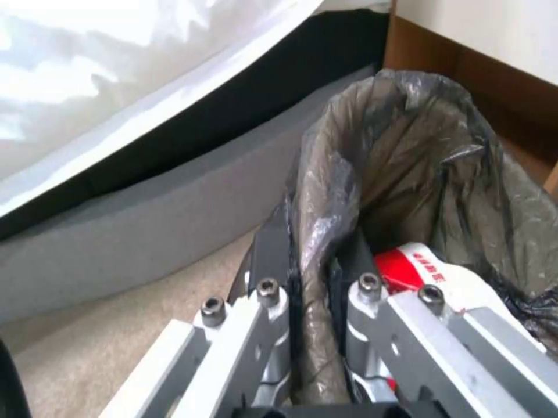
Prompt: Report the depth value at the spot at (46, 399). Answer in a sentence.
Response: From where the picture was taken, the spot at (46, 399) is about 22.7 inches away.

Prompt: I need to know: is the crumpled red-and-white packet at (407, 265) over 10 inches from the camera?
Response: no

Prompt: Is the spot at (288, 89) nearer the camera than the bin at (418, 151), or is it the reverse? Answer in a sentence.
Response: Depth-wise, of the spot at (288, 89) and the bin at (418, 151), the nearer is the bin at (418, 151).

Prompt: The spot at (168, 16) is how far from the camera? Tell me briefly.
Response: The spot at (168, 16) sits 15.7 inches from the camera.

